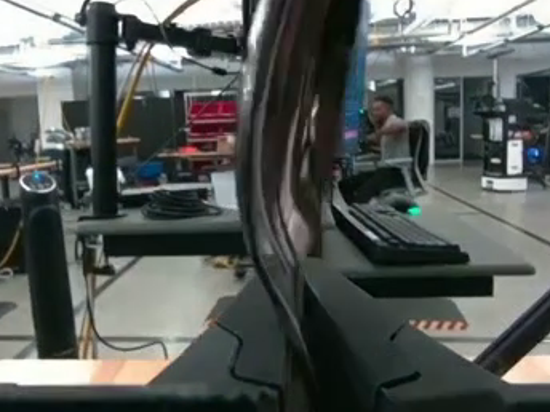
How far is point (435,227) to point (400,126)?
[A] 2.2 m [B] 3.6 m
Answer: B
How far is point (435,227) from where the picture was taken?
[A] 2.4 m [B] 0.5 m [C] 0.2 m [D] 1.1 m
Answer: D
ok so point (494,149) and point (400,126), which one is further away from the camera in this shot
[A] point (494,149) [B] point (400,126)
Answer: A
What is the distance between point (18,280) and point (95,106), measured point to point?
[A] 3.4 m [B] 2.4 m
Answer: A
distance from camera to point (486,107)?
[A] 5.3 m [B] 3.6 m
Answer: A
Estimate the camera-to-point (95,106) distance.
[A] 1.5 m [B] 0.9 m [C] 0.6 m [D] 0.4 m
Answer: B
